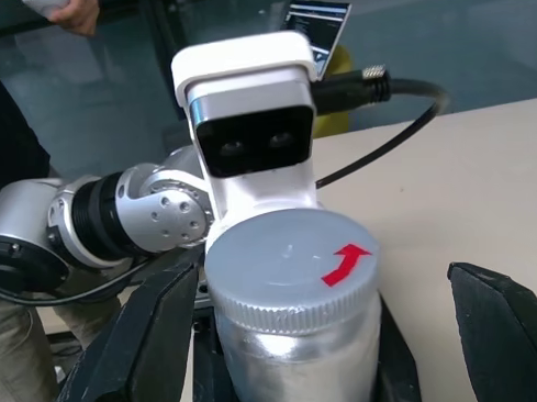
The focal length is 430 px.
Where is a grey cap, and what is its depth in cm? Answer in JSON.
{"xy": [289, 270], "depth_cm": 11.9}
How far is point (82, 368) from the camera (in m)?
0.079
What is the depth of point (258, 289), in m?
0.114
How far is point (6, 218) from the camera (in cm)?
28.8
